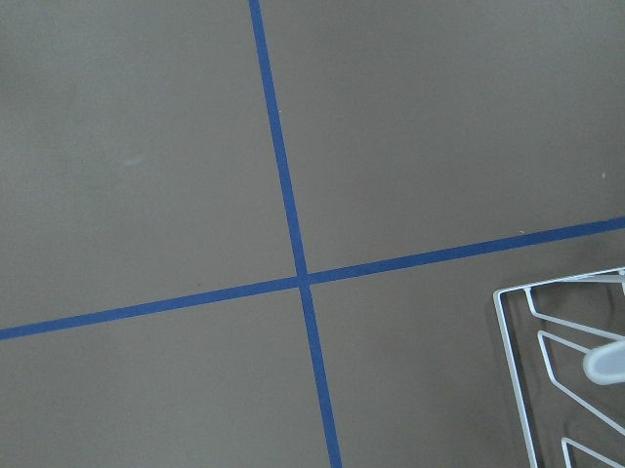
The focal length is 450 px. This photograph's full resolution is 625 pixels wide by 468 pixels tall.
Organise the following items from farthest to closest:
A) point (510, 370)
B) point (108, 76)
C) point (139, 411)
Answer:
point (108, 76) > point (139, 411) > point (510, 370)

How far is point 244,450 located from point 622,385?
1.083 feet

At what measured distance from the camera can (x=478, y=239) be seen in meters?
0.404

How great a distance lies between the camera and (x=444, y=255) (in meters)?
0.405

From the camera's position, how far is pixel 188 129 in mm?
441

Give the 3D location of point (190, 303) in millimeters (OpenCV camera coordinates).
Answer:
(-114, 64, 426)

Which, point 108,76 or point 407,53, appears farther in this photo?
point 108,76

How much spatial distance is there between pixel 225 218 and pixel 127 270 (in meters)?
0.107

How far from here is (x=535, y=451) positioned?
382 millimetres

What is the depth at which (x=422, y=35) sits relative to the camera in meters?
0.425

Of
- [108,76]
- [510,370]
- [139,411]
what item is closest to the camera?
[510,370]

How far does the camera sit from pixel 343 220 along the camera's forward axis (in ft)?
1.370

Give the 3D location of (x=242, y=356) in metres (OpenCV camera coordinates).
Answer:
(-0.064, 0.111, 0.417)

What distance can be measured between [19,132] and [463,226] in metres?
0.448

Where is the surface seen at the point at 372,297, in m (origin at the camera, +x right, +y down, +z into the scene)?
(0.054, 0.056, 0.409)

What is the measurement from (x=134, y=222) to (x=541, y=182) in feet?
1.243

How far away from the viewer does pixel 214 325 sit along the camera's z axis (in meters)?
0.422

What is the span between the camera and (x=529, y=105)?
409 millimetres

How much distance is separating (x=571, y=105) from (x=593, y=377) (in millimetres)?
268

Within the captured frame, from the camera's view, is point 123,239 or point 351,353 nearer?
point 351,353

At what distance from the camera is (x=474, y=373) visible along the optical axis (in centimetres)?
39.3

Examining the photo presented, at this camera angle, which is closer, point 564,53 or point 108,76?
point 564,53

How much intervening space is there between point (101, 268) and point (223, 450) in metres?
0.207
